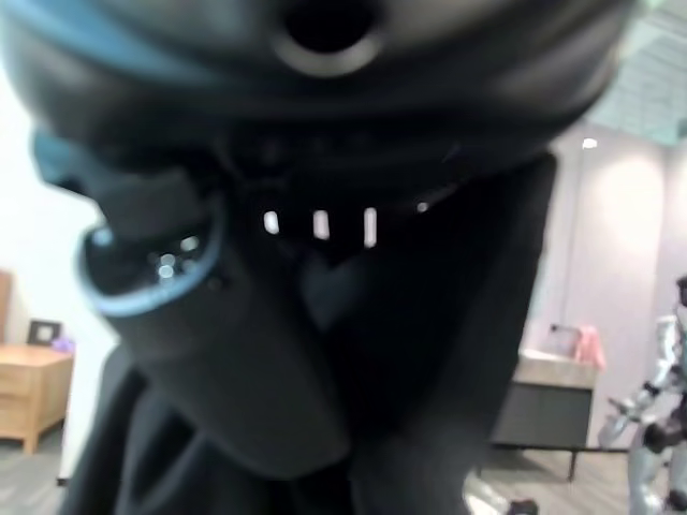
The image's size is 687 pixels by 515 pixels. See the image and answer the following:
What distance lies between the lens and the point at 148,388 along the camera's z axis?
84mm

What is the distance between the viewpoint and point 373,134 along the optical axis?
0.054 m

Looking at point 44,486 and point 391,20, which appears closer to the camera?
point 391,20

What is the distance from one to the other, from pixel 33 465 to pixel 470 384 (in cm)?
199.0

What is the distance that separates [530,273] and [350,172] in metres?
0.047

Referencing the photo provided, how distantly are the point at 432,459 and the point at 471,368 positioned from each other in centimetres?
2.2

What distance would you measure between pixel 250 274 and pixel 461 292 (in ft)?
0.147

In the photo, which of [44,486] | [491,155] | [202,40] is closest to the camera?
[202,40]

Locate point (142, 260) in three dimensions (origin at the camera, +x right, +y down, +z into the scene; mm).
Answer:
(-32, -1, 52)

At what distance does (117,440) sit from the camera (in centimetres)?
8.9

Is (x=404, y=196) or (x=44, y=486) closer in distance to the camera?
(x=404, y=196)

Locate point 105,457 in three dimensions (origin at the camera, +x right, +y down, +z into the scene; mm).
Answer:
(-65, 52, 89)

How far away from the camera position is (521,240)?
0.070 metres

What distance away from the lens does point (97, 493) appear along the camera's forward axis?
89 millimetres

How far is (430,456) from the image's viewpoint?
0.073 metres

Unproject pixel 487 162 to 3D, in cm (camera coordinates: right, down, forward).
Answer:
(2.8, -2.0, 6.2)

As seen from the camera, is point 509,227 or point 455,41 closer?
point 455,41

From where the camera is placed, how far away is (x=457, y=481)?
3.10 inches

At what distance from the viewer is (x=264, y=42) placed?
1.64 inches

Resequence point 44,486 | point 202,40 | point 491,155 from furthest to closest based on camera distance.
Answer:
point 44,486 > point 491,155 > point 202,40

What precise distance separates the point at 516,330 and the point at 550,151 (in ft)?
0.131

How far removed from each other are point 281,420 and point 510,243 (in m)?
0.060

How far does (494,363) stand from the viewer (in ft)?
0.246
